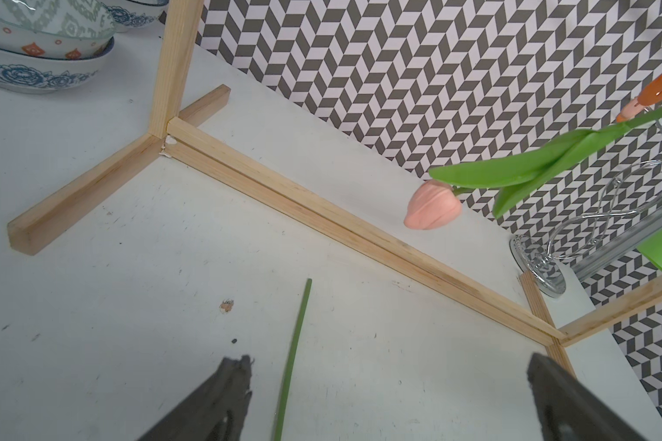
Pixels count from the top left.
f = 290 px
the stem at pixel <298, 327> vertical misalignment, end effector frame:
13.1 centimeters down.
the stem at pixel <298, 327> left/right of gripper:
Left.
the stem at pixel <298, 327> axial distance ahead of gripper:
12.6 centimeters.
